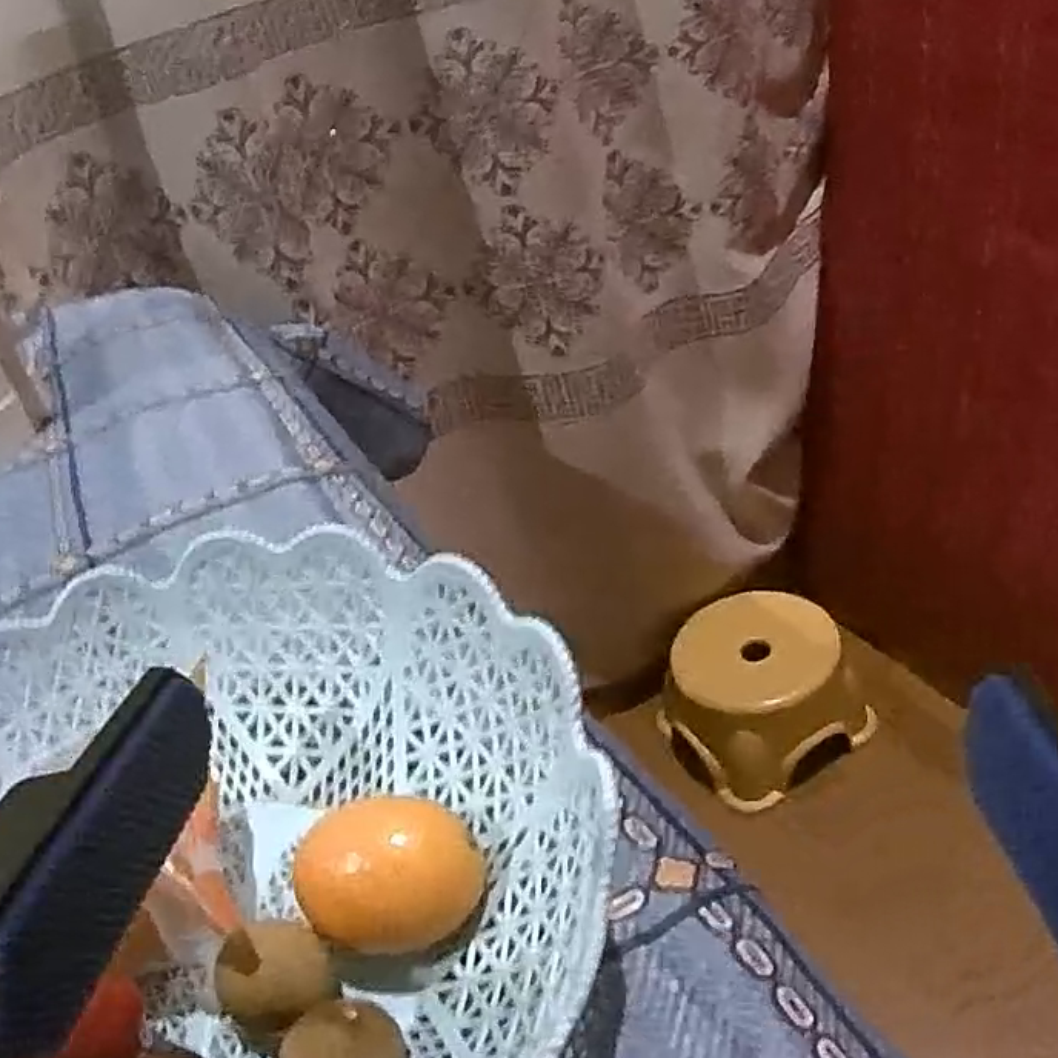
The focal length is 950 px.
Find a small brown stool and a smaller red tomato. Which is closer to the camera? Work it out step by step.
Small brown stool: pixel (763, 706), depth ≈ 97.3 cm
Smaller red tomato: pixel (106, 1040), depth ≈ 14.7 cm
Compare the depths: 14.7 < 97.3
Answer: smaller red tomato
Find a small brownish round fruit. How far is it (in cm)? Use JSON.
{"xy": [345, 1054], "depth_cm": 15.4}
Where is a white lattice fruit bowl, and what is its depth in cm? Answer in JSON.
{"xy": [354, 678], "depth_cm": 25.0}
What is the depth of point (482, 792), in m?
0.216
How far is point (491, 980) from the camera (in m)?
0.174
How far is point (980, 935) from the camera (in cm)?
78.8
